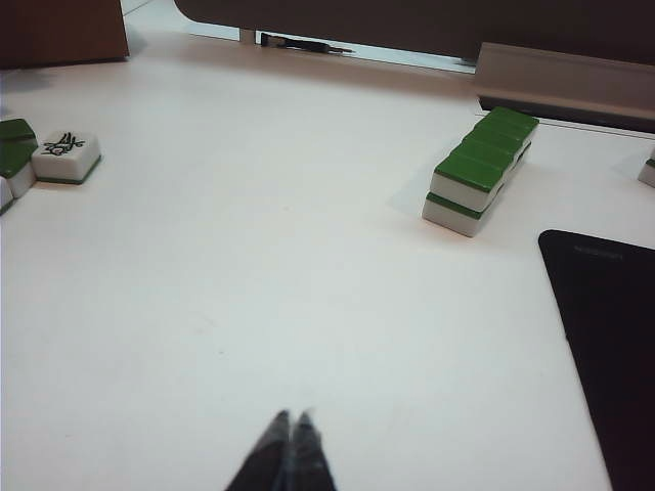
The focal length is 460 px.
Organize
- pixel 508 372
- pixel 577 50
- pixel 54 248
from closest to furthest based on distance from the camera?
pixel 508 372 < pixel 54 248 < pixel 577 50

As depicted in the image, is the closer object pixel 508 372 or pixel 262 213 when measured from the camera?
pixel 508 372

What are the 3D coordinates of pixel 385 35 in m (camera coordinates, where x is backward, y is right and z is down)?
(-0.637, 0.067, -0.289)

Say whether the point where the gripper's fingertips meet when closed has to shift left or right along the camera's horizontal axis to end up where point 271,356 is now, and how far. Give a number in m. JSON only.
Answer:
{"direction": "left", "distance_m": 0.025}

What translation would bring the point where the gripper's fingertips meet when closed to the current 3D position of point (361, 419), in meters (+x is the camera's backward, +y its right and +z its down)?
(-0.131, 0.022, 0.046)

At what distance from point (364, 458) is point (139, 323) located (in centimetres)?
14.0

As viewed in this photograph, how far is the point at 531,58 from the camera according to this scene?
0.607 meters

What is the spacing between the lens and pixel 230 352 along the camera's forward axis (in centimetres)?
24.9

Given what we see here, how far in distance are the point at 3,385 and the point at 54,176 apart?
181mm

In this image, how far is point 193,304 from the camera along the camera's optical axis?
272mm

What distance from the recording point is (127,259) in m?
0.296

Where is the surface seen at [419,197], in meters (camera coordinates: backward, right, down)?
(-0.395, 0.070, -0.042)

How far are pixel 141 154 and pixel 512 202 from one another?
32.2 centimetres

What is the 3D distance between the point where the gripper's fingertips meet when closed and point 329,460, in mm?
128

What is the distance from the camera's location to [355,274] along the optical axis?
30.8 centimetres

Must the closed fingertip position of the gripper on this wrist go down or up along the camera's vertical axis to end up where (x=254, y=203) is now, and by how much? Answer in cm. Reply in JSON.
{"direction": "up", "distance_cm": 7.2}

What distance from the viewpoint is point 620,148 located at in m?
0.521

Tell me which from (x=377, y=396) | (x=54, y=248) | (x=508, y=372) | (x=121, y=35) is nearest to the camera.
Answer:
(x=377, y=396)

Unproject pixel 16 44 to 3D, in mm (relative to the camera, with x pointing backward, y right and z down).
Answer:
(-496, -342, -217)

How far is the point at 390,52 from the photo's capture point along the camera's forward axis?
0.713 meters

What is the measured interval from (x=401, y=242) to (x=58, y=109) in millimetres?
355

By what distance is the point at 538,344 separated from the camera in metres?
0.278

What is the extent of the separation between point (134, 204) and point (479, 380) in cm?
26.4

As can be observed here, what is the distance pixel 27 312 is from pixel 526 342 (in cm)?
28.4

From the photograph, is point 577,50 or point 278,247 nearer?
point 278,247

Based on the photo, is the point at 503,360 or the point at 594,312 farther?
the point at 594,312

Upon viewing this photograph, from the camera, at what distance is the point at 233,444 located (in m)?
0.210
